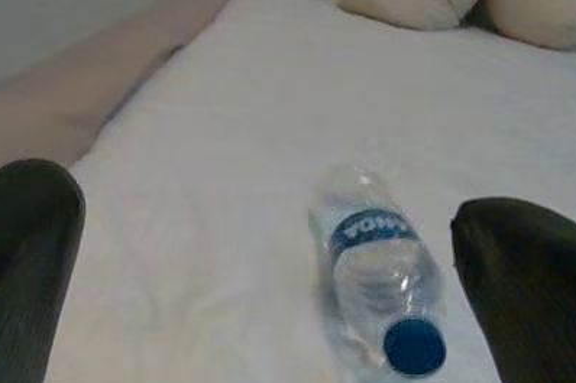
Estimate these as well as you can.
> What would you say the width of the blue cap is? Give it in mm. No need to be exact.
30 mm.
